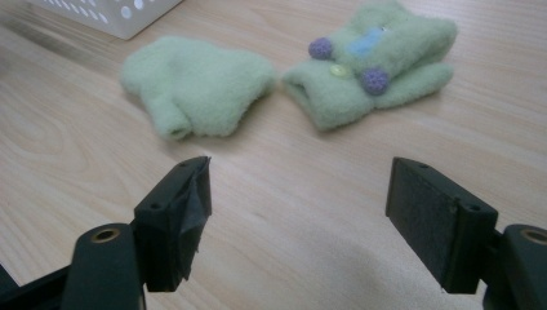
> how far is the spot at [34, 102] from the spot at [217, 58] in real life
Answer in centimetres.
Straight line: 16.3 cm.
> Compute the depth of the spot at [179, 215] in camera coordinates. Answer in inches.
It's 2.8 in away.
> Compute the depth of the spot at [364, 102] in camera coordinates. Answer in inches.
Roughly 6.6 in.
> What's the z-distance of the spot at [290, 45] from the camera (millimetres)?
The depth is 225 mm.
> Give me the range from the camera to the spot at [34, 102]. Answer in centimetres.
Somewhere near 23.0 cm.
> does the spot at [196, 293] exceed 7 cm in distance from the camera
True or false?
True
